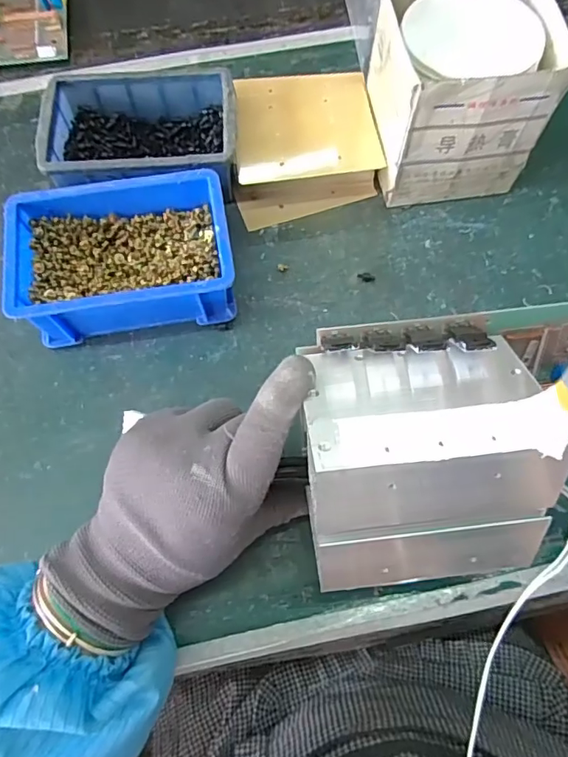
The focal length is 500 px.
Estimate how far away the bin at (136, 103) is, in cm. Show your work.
Edges: (38, 118), (236, 133)
True span ≈ 15.7 cm
Span in the image = √((236 − 38)² + (133 − 118)²) = 199 px
Distance from the camera = focal length × true span / span in the image = 500 × 15.7 / 199 = 39.4 cm
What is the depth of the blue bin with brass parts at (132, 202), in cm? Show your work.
Edges: (1, 277), (231, 246)
True span ≈ 16.7 cm
Span in the image = √((231 − 1)² + (277 − 246)²) = 232 px
Distance from the camera = focal length × true span / span in the image = 500 × 16.7 / 232 = 36.0 cm
